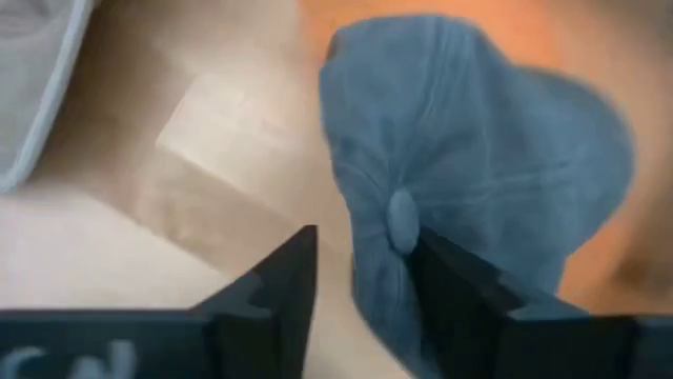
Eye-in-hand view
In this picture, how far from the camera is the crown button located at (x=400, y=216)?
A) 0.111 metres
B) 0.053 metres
A
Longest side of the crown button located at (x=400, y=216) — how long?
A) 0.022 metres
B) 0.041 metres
A
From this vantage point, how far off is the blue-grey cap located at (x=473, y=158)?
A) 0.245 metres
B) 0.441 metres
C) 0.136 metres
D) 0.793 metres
C
